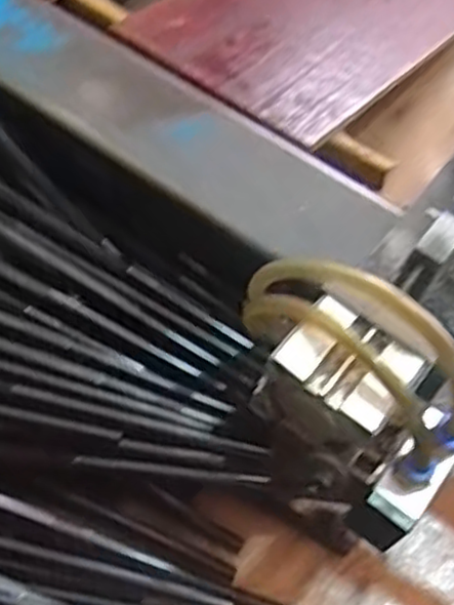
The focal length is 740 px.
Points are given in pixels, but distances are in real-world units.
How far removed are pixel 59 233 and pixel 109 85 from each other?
105 mm

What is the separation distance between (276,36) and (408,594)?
39.4 cm

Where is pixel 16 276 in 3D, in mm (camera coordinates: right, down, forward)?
(-119, -15, 415)

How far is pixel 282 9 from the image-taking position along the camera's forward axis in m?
0.59

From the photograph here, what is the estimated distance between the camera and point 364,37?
584 millimetres

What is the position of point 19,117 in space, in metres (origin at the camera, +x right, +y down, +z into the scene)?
(-0.134, -0.120, 0.478)

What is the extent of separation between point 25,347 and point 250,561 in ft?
0.56

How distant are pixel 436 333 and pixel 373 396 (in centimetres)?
4.3

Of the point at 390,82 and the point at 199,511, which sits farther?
the point at 390,82

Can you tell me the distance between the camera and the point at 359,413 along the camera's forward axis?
289 millimetres

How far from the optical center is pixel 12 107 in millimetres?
475

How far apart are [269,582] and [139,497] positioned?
0.278ft

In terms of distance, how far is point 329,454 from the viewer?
1.032 ft

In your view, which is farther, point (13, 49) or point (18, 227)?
point (13, 49)

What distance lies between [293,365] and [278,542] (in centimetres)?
16.4

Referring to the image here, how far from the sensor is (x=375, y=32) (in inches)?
23.28

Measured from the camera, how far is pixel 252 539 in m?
0.41

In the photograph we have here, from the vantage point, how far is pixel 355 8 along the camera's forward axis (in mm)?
616

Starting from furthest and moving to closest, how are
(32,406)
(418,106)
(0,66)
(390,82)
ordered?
(418,106)
(390,82)
(0,66)
(32,406)

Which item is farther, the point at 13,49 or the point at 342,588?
the point at 13,49

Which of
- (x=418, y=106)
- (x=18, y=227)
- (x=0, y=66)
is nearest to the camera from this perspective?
(x=18, y=227)

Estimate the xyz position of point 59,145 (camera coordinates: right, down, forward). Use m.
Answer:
(-0.112, -0.105, 0.496)

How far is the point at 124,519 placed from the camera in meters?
0.40
